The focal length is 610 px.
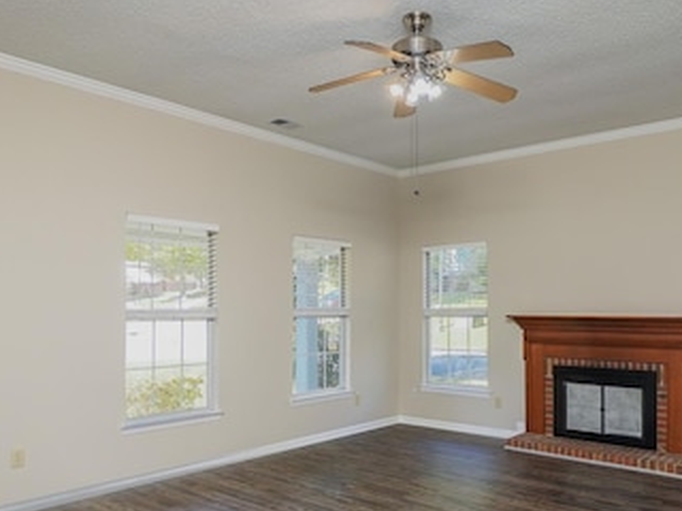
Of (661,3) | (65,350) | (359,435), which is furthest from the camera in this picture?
(359,435)

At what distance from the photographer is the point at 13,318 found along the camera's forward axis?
13.1 ft

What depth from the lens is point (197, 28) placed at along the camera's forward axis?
3586 mm

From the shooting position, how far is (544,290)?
5.82 meters

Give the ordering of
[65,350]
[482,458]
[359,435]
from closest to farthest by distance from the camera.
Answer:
[65,350] < [482,458] < [359,435]

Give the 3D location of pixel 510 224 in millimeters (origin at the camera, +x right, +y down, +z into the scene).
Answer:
(1713, -298, 6124)

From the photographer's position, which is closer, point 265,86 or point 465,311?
point 265,86

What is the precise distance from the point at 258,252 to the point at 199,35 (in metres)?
2.23

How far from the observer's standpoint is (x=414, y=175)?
701 cm

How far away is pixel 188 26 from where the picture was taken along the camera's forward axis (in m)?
3.56

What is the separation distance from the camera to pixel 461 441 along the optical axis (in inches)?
230

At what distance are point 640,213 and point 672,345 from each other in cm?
118

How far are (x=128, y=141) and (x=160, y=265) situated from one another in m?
0.94

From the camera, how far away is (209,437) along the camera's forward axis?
502cm

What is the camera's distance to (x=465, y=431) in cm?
624

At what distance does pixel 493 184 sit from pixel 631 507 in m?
3.44

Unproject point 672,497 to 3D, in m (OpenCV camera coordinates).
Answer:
(2.31, 1.68, 4.03)

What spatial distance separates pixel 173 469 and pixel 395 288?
10.5ft

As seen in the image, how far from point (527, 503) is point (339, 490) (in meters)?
1.32

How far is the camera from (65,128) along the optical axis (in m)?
4.36

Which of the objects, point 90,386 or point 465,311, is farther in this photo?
point 465,311

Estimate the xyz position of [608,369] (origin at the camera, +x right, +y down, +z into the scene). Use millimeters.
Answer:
(2377, 1016, 5256)

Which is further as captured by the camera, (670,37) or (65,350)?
(65,350)
